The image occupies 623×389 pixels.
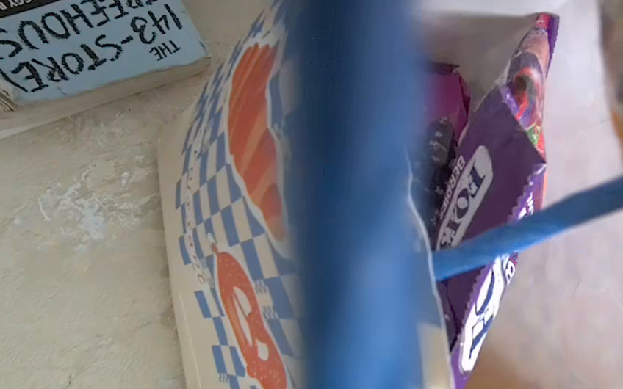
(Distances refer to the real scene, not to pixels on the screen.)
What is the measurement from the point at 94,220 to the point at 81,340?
6.6 cm

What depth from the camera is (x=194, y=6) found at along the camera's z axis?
1.268ft

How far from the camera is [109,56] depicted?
1.085ft

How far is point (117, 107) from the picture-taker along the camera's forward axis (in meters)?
0.35

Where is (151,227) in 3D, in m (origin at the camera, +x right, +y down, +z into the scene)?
(-0.096, 0.020, 0.343)

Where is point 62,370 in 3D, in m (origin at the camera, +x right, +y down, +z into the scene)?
(-0.133, 0.092, 0.311)

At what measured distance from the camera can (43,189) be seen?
32.8cm

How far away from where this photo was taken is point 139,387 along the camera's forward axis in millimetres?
321

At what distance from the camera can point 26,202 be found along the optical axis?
0.32 m

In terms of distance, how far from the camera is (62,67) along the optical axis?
1.038 feet

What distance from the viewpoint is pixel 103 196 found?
0.34 m

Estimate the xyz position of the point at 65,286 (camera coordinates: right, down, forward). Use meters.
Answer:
(-0.135, 0.050, 0.320)

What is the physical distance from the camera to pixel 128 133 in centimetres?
35.2
